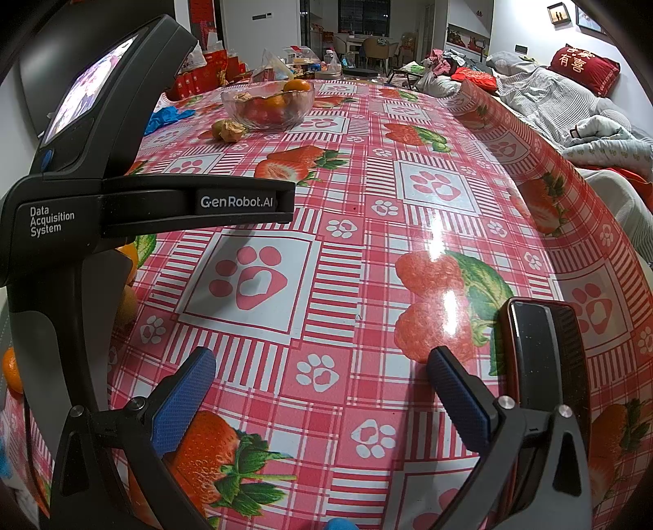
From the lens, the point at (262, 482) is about 7.9 cm away.
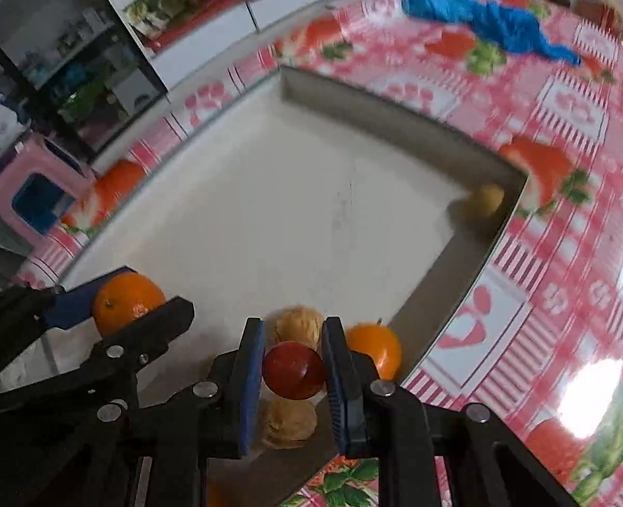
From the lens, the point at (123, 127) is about 120.6 cm away.
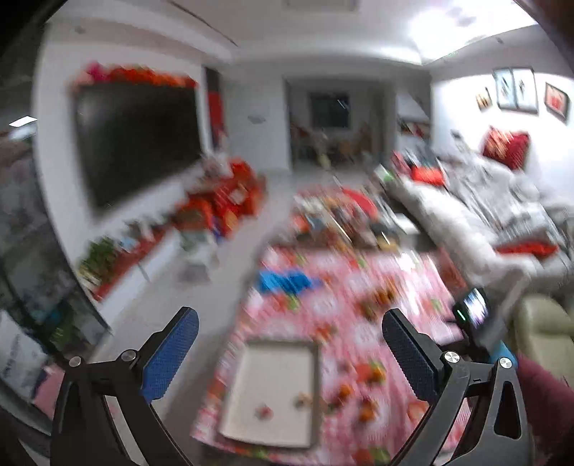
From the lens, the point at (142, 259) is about 151.3 cm away.
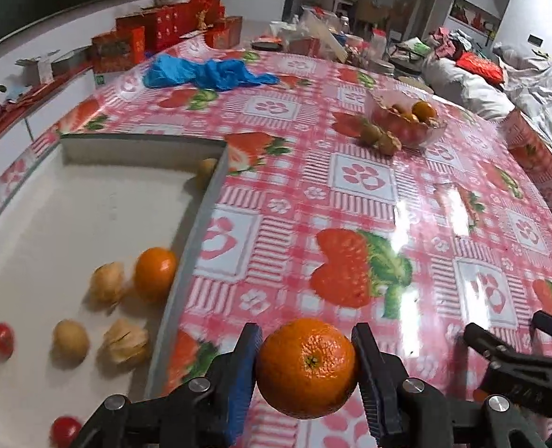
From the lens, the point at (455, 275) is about 22.2 cm away.
